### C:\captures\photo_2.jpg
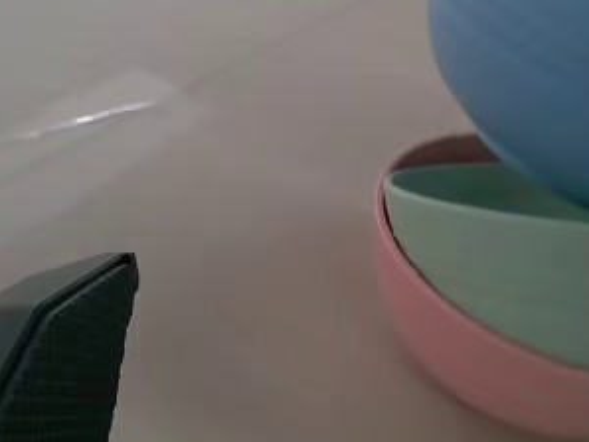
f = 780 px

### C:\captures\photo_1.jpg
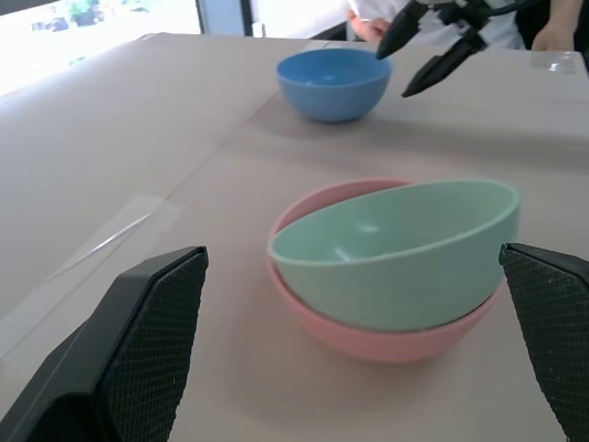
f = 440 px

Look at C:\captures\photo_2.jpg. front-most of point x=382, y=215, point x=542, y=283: point x=542, y=283
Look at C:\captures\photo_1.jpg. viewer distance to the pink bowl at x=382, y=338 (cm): 20
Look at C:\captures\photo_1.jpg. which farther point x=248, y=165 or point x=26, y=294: point x=248, y=165
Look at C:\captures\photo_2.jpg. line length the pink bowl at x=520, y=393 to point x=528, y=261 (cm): 4
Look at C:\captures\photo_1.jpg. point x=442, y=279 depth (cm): 18
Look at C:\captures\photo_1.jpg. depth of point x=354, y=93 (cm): 45
